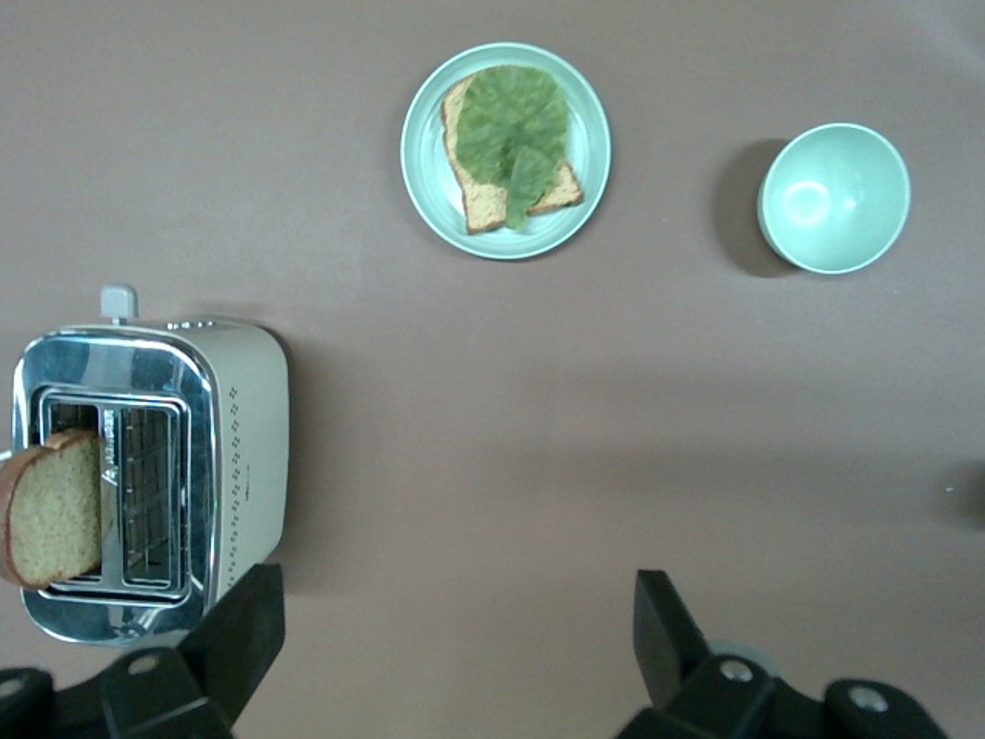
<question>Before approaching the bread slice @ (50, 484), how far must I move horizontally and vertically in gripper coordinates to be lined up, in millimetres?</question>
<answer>left by 311 mm, then down by 38 mm</answer>
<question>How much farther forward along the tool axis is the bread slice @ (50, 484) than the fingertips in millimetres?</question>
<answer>257 mm</answer>
